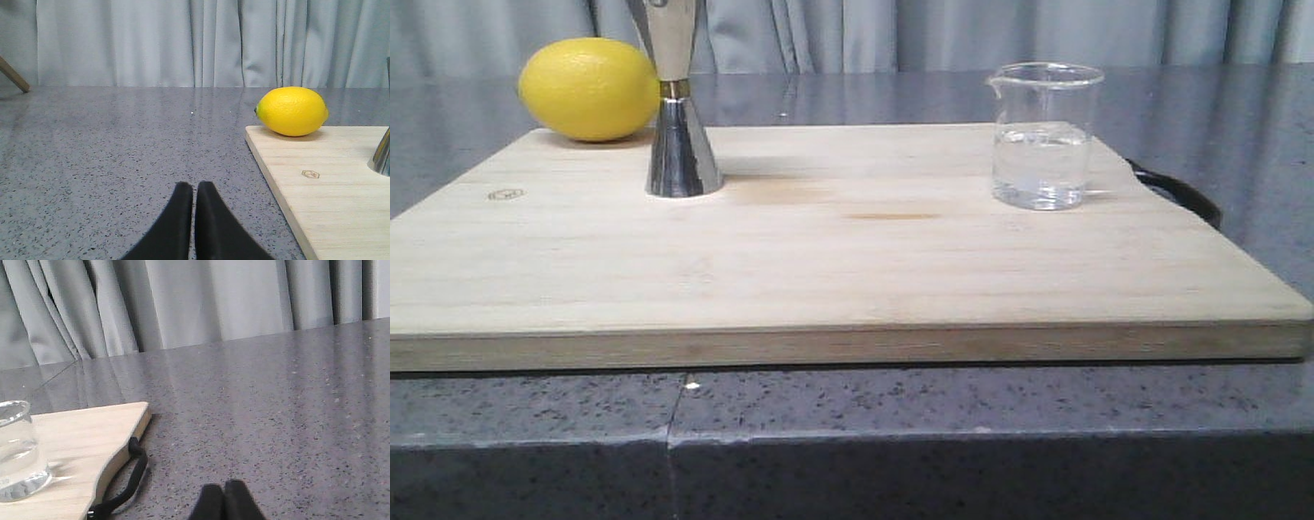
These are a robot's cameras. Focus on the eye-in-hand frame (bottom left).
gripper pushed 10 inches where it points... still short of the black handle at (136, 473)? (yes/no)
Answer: No
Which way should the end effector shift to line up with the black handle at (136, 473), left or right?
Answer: The answer is left.
